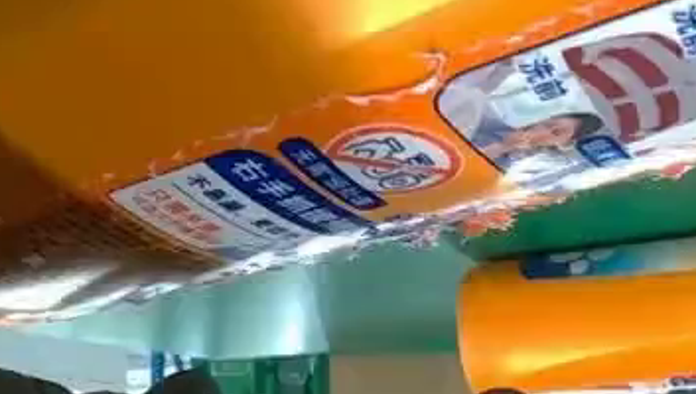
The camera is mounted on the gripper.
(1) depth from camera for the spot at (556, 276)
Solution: About 0.424 meters.
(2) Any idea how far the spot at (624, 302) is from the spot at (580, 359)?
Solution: About 0.034 meters.
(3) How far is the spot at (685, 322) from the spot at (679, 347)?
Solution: About 0.012 meters.
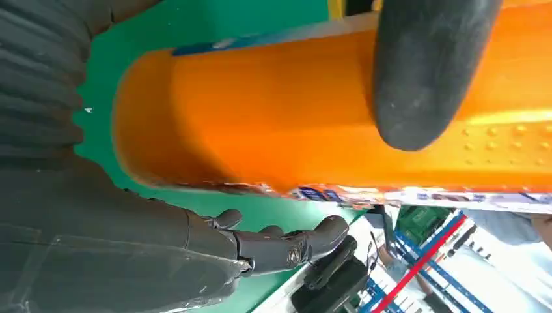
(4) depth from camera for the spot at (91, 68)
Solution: About 0.211 meters.
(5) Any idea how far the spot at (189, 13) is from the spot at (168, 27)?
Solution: About 0.020 meters.
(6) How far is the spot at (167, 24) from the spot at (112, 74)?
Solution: About 0.059 meters.
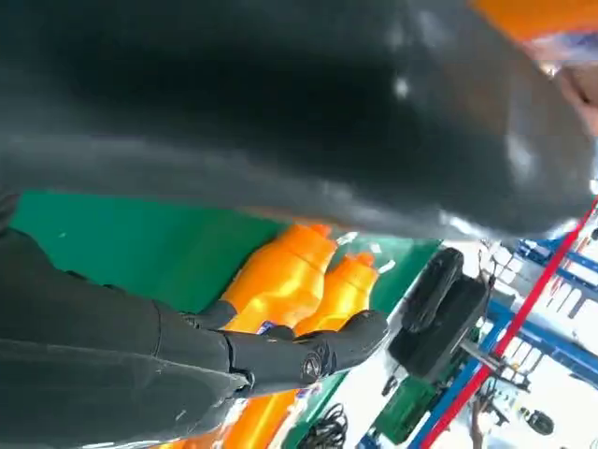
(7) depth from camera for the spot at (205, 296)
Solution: About 0.375 meters.
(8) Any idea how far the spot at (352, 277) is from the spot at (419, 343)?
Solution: About 0.528 meters.
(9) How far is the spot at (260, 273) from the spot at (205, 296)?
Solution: About 0.065 meters.
